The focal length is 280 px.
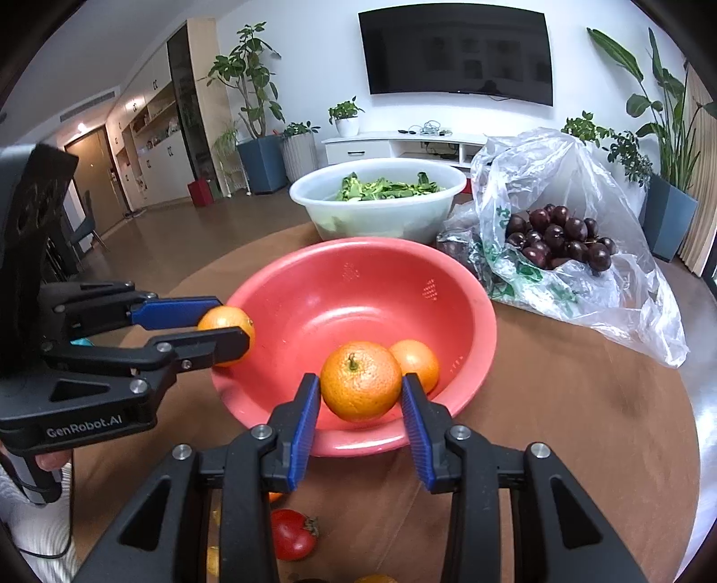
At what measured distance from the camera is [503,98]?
128.1 centimetres

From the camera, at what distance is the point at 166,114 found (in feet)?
6.999

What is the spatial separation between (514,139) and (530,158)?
3.1 cm

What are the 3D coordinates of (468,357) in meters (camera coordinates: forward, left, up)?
(0.145, -0.062, -0.026)

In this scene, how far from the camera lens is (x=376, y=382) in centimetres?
11.0

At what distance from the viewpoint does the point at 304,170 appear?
6.749ft

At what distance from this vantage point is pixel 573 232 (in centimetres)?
22.8

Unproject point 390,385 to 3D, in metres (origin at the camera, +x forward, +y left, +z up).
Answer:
(0.111, -0.013, -0.031)

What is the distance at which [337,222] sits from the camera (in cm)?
29.8

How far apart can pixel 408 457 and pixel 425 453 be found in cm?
9.9

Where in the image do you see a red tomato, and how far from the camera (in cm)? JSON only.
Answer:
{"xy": [294, 534], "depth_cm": 10.6}

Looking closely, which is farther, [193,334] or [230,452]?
[193,334]

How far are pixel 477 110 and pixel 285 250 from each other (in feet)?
6.434

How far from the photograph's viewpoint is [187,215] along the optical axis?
2.441 metres

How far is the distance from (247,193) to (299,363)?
284.6cm

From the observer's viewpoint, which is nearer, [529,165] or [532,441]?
[532,441]

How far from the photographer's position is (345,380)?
111mm

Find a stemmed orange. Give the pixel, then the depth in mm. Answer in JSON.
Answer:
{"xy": [361, 381], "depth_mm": 109}

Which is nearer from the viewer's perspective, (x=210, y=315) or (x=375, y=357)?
(x=375, y=357)
